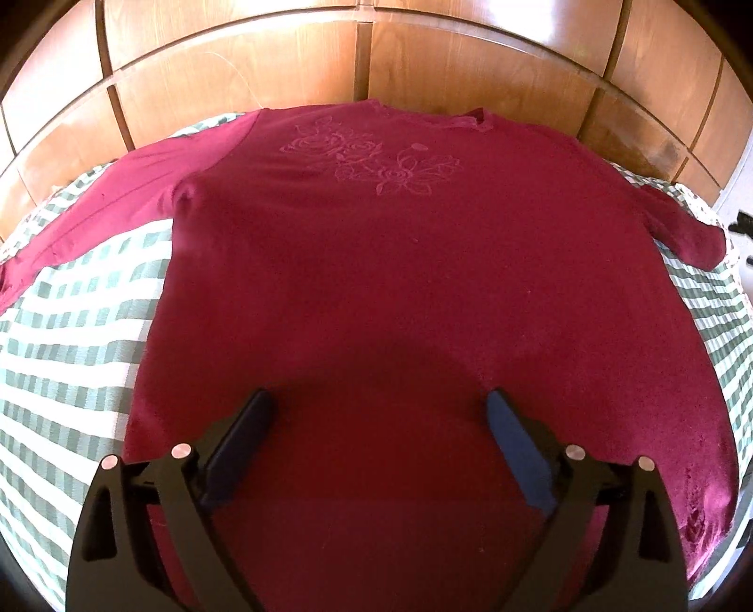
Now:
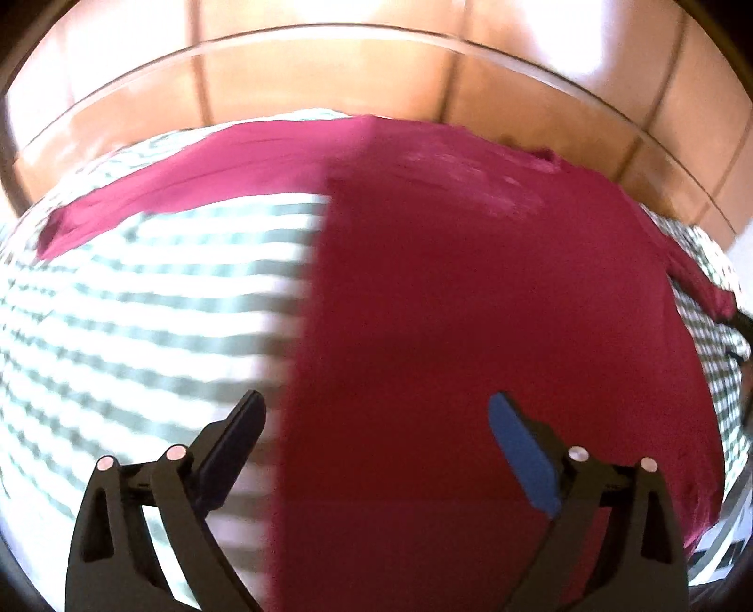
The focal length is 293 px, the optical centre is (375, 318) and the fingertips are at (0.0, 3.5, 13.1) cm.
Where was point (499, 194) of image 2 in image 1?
[399, 167]
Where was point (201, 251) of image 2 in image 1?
[90, 297]
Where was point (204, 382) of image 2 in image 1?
[87, 434]
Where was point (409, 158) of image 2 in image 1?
[282, 150]
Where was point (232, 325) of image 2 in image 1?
[104, 376]
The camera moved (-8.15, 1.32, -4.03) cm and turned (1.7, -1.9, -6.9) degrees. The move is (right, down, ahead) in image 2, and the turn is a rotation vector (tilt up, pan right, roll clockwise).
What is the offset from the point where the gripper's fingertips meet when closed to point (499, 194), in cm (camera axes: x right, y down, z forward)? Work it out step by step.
Match in image 1: (399, 167)
Lens distortion: too large to triangulate
Depth ≈ 24.1 cm
Right of the camera ≈ 11.7 cm
Down from the camera ≈ -11.8 cm
From the fingertips = (right, down, depth) - fingertips = (11.7, -11.8, 24.1) - (0.0, 3.5, 13.1) = (11.7, -15.3, 11.0) cm
Is that point where the fingertips would close? no
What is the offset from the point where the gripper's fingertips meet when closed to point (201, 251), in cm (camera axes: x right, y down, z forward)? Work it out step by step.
Match in image 1: (90, 297)
Lens distortion: too large to triangulate
Depth ≈ 18.8 cm
Right of the camera ≈ -13.1 cm
Down from the camera ≈ -5.1 cm
From the fingertips = (right, down, depth) - fingertips = (-13.1, -5.1, 18.8) - (0.0, 3.5, 13.1) = (-13.1, -8.6, 5.7) cm
Is that point where the fingertips would close? no
